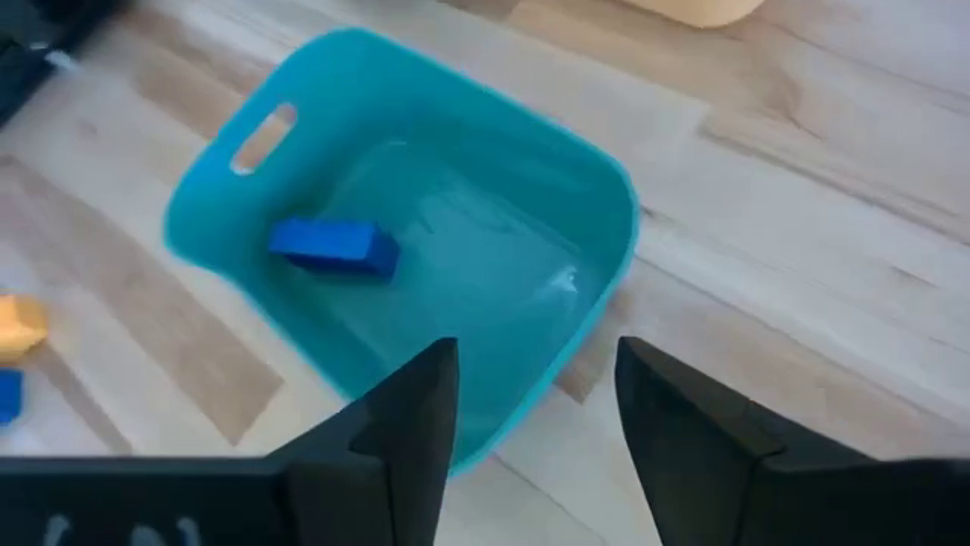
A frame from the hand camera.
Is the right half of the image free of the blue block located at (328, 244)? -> yes
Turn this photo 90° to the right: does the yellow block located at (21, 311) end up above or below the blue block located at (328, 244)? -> above
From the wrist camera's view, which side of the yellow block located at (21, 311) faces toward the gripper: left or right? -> right
